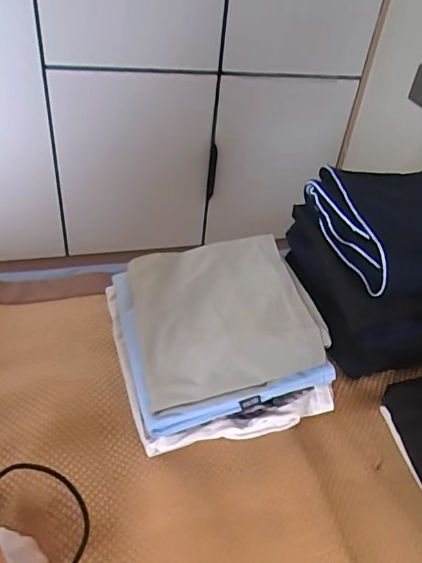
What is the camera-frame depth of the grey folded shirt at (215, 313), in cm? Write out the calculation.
Edges: (142, 361), (325, 323)
Actual size parallel to the image plane ≈ 24.3 cm
Size in pixels = √((325 - 142)² + (361 - 323)²) = 187 px
Focal length ≈ 480 px
Depth = focal length × actual size / size in pixels = 480 × 24.3 / 187 = 62.4 cm
